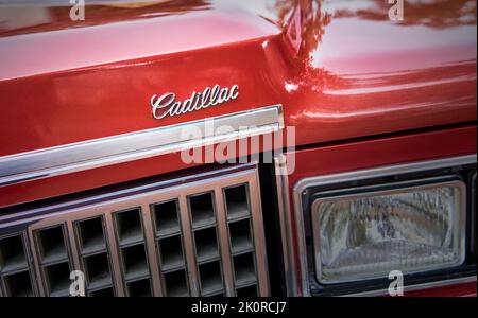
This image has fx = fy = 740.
At what distance from the camera does the headlight glass lens appear (mm)? -> 799 mm.
What's the z-distance of the cadillac script emblem from the camera (mm)? -> 749 mm.
Looking at this photo, what's the depth of point <83, 267> (mm)? -> 776 mm.
the depth at point <433, 77> (mm)? -> 760 mm.
I want to know how far point <447, 28> is from the camera. In mm, please. -> 774 mm.
